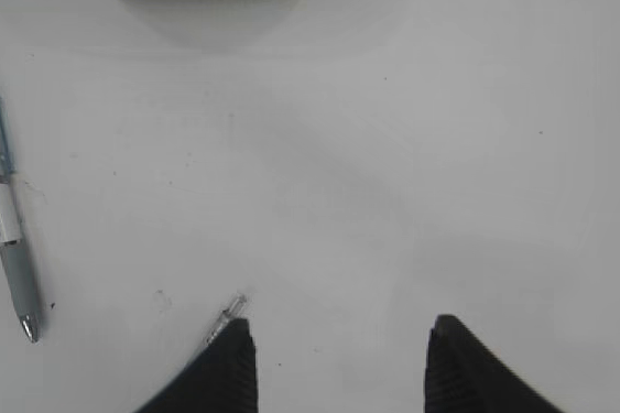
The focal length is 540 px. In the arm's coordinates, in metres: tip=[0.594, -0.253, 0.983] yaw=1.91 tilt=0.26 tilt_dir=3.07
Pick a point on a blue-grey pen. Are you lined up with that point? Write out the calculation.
Blue-grey pen: pixel (15, 257)
Spot straight below the gripper: (296, 201)
Offset right in the image ≈ -0.147 m
Offset up in the image ≈ -0.024 m
Image right, in the arm's axes = (cos(yaw), sin(yaw)) = (cos(1.91), sin(1.91)) = (-0.333, 0.943)
Image up, in the arm's axes = (-sin(yaw), cos(yaw)) = (-0.943, -0.333)
Move = offset right · image right + offset up · image up = -0.147 · (-0.333, 0.943) + (-0.024) · (-0.943, -0.333) = (0.072, -0.131) m
New position = tip + move = (0.594, -0.253) + (0.072, -0.131) = (0.666, -0.384) m
Length of the move = √(0.072² + (-0.131)²) = 0.149 m
Lined up (within 0.02 m)? 0.149 ≥ 0.02, so no
